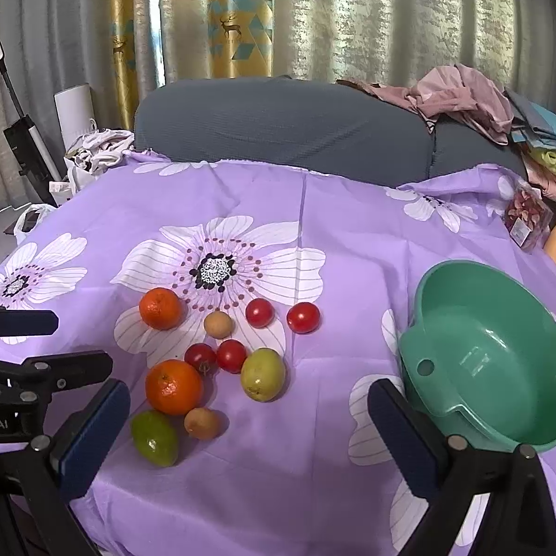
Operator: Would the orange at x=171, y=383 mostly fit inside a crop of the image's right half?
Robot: no
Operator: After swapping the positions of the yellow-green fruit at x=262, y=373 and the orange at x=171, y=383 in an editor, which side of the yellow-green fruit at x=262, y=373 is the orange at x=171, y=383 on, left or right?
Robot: right
